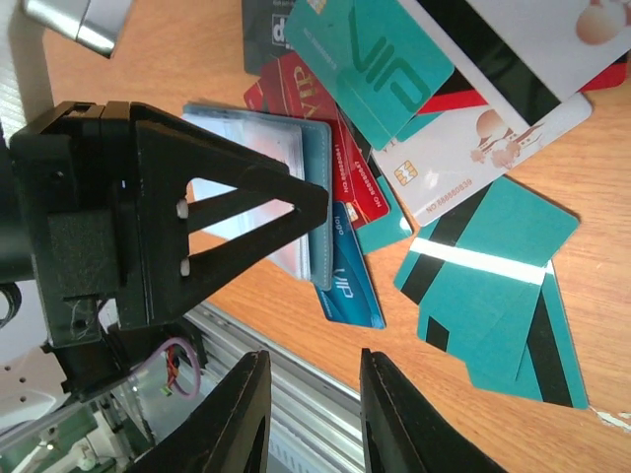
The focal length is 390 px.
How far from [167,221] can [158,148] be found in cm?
2.3

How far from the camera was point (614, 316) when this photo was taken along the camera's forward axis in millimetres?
148

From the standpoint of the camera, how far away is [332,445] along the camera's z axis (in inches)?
13.22

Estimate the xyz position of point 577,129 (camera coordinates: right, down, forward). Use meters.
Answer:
(0.094, -0.037, 0.136)

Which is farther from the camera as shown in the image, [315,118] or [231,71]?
[231,71]

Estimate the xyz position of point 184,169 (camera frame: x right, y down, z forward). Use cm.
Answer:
(-4.0, -2.0, 12.0)

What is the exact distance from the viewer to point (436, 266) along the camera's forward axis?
19.6 centimetres

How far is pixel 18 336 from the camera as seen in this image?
675 mm

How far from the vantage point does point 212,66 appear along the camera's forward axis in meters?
0.27

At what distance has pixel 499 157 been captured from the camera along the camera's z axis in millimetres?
156

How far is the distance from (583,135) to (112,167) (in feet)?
0.53

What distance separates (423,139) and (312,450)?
317 millimetres

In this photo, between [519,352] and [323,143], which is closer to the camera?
[519,352]

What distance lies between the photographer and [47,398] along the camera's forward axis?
389mm

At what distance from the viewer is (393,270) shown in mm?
219

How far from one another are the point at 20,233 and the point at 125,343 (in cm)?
40.3

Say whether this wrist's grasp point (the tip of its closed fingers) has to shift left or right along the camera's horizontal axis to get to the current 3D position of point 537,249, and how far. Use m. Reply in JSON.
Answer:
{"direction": "right", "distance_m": 0.092}

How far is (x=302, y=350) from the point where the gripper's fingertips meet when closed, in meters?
0.23

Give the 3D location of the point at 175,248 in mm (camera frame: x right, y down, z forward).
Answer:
(-45, 5, 128)

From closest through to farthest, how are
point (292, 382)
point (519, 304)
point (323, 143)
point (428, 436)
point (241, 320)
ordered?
point (428, 436) → point (519, 304) → point (323, 143) → point (292, 382) → point (241, 320)

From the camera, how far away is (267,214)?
0.26m

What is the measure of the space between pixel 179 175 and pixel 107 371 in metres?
0.42

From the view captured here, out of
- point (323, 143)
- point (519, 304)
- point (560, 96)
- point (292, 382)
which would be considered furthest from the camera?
point (292, 382)

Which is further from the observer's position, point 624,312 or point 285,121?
point 285,121

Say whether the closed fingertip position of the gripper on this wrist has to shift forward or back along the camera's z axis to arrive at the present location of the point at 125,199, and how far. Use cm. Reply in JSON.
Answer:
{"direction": "forward", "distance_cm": 2.2}

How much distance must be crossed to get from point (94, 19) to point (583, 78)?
155mm

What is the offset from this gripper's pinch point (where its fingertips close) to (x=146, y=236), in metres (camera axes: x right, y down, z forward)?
(-0.052, -0.033, 0.024)
